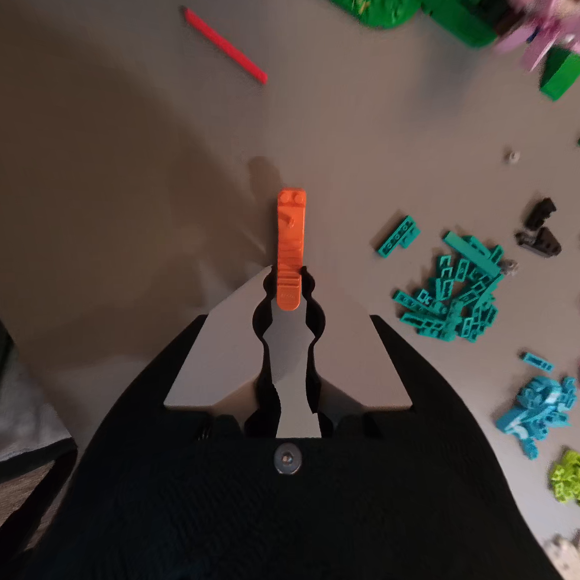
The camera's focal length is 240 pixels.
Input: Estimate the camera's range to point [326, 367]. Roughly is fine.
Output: 3 in
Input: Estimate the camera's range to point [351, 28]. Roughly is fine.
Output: 6 in
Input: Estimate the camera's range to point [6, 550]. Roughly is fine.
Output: 11 in
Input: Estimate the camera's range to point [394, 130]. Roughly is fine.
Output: 6 in
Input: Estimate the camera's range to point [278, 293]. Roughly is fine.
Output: 6 in
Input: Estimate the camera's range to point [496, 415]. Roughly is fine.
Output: 9 in
